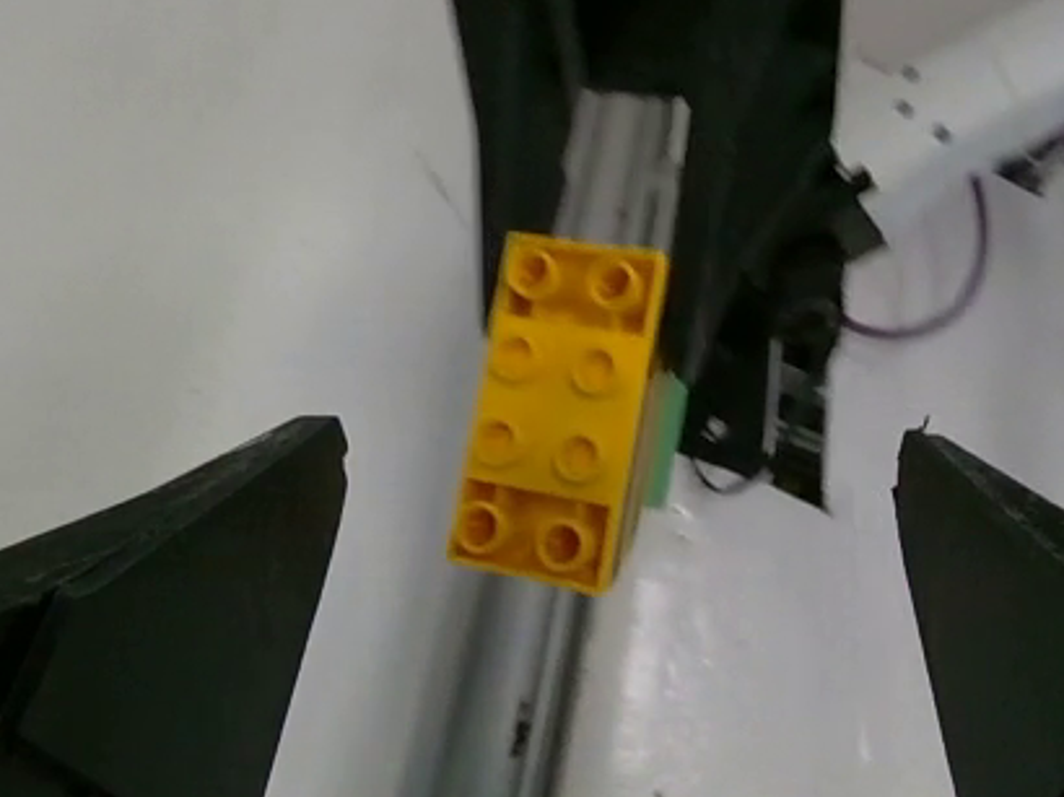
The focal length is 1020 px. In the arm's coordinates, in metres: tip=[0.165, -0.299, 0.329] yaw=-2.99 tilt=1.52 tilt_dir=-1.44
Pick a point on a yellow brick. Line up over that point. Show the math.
Yellow brick: at (554, 463)
Going straight down, the gripper lands at: (521, 561)
Gap right in the image ≈ 0.002 m
Gap up in the image ≈ 0.015 m
Image right, in the arm's axes = (cos(yaw), sin(yaw)) = (cos(-2.99), sin(-2.99)) = (-0.989, -0.151)
Image up, in the arm's axes = (-sin(yaw), cos(yaw)) = (0.151, -0.989)
Move = gap right · image right + gap up · image up = 0.002 · (-0.989, -0.151) + 0.015 · (0.151, -0.989) = (0.000, -0.015) m
Goal = tip + move = (0.165, -0.299) + (0.000, -0.015) = (0.165, -0.314) m
Distance to move = √(0.000² + (-0.015)²) = 0.015 m
Lined up before the move (within 0.02 m)? 0.015 < 0.02, so yes
